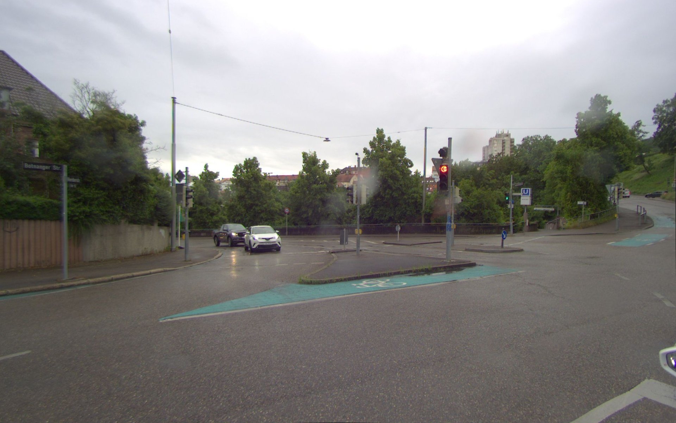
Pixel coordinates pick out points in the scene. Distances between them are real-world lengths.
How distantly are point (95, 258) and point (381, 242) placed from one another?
14431 mm

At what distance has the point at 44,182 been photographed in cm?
1882

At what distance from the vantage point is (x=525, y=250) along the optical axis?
14.5m

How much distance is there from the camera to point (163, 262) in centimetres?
1344

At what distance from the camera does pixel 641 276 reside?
853 centimetres

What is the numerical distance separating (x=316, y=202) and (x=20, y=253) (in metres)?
28.7

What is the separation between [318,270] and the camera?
30.6ft

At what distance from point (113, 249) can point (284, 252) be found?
7.39 meters

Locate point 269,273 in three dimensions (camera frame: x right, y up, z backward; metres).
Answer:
(-2.05, -1.66, -10.04)

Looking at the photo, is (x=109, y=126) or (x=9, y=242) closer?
(x=9, y=242)

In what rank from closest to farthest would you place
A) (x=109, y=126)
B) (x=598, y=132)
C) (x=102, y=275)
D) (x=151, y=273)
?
(x=102, y=275)
(x=151, y=273)
(x=109, y=126)
(x=598, y=132)

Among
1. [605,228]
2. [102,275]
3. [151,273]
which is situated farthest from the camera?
[605,228]

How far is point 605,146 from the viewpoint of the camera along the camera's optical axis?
32.5 metres

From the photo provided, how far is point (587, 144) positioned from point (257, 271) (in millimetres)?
35984

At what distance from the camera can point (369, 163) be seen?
35.2m

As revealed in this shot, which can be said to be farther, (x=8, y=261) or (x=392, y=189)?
(x=392, y=189)

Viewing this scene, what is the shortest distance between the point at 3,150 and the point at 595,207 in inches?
1714

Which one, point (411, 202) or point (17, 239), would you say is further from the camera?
point (411, 202)

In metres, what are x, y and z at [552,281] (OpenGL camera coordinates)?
(4.94, -1.50, -8.06)

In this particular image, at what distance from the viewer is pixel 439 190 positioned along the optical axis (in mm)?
11736

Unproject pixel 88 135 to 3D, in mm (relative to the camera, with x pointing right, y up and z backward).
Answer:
(-10520, 3128, -14444)

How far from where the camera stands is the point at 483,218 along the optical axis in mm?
29424

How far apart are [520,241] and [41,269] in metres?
20.5
